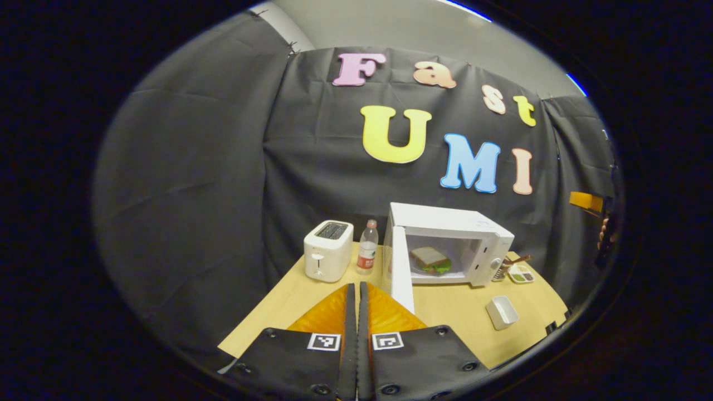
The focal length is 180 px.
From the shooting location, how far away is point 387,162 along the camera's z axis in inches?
31.42

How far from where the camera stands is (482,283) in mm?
501

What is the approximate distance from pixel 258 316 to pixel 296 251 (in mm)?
655

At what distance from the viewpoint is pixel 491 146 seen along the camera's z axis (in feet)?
2.335

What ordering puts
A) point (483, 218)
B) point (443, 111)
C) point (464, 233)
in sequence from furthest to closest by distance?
point (443, 111), point (483, 218), point (464, 233)

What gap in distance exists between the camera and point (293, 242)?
0.967m

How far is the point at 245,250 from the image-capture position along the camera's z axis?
762mm

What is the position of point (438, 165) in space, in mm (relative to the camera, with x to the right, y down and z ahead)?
(401, -211, 787)

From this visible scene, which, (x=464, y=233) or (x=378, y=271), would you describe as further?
(x=378, y=271)

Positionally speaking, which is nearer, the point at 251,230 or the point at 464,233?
the point at 464,233

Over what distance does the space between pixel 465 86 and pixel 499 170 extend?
1.896 feet

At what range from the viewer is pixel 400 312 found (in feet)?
0.292

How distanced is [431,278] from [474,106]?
1.003 metres

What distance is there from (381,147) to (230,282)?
3.461 ft

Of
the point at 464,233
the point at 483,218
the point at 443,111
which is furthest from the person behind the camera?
the point at 443,111

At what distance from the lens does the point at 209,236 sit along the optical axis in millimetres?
536

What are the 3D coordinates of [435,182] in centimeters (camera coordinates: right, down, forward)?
(38.7, -11.9, 80.4)

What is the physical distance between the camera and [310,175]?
829 millimetres

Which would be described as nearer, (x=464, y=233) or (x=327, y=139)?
(x=464, y=233)

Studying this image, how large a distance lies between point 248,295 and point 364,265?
73.4 cm

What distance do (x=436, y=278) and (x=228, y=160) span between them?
100.1 cm

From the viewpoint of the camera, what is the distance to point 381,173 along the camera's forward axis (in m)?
0.809

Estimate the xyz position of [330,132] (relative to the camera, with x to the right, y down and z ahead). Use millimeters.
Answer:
(-125, -393, 792)
